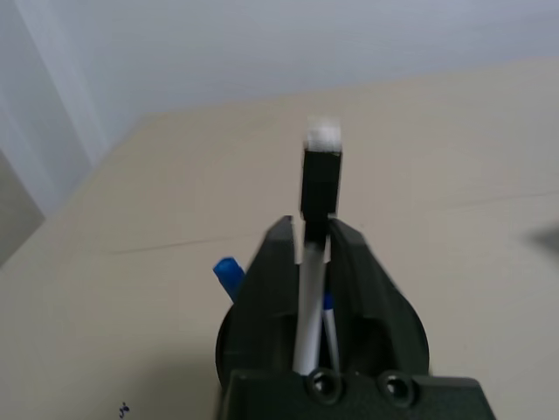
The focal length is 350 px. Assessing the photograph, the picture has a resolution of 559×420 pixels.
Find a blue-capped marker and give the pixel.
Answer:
[228,276]

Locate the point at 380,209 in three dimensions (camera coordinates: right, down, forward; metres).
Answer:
(0.119, -0.001, 0.400)

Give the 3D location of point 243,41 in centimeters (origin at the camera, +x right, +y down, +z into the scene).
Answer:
(-7.8, -38.3, 77.8)

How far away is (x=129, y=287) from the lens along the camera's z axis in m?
0.358

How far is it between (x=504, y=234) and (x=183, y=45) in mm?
743

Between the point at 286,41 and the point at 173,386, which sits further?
the point at 286,41

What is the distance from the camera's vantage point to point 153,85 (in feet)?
2.709

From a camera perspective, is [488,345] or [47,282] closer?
[488,345]

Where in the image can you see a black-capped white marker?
[318, 228]

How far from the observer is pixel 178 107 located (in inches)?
33.55

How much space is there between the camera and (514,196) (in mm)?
371

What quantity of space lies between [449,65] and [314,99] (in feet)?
1.087

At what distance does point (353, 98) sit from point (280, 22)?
0.245 metres

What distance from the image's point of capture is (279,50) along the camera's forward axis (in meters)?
0.784

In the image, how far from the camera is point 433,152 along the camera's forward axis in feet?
1.560

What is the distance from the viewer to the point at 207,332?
0.961ft

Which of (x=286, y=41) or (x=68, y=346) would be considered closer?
(x=68, y=346)

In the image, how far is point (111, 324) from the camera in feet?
1.046

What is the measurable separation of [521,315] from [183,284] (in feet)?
0.975
